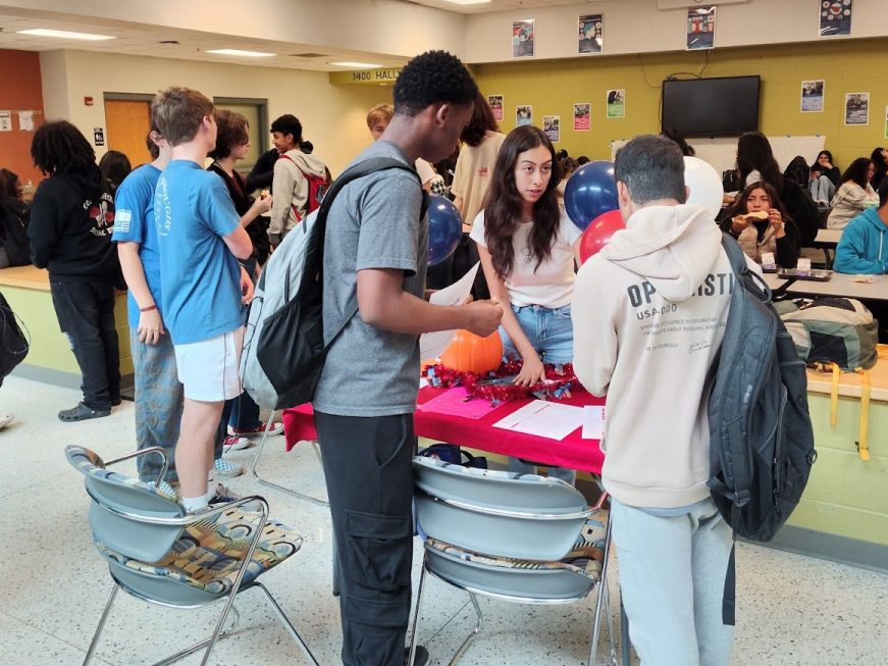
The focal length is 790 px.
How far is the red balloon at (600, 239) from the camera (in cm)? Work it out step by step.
Endpoints: (578, 253), (621, 212)
Physical size ≈ 19.8 cm
Size in the image = √((621 - 578)² + (253 - 212)²) = 59 px
Distance from the camera = focal length × physical size / size in the image = 790 × 19.8 / 59 = 265.1 cm
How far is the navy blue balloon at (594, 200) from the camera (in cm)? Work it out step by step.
Endpoints: (584, 164), (584, 230)
Physical size ≈ 25.9 cm
Size in the image = 230 - 164 = 66 px
Distance from the camera = focal length × physical size / size in the image = 790 × 25.9 / 66 = 310.0 cm
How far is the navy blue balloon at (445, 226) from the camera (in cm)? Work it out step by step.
Endpoints: (436, 194), (436, 265)
Physical size ≈ 32.7 cm
Size in the image = 265 - 194 = 71 px
Distance from the camera = focal length × physical size / size in the image = 790 × 32.7 / 71 = 363.8 cm
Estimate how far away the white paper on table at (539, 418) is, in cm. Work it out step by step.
Endpoints: (493, 425), (585, 417)
Physical size ≈ 25.9 cm
Size in the image = √((585 - 493)² + (425 - 417)²) = 92 px
Distance from the camera = focal length × physical size / size in the image = 790 × 25.9 / 92 = 222.4 cm
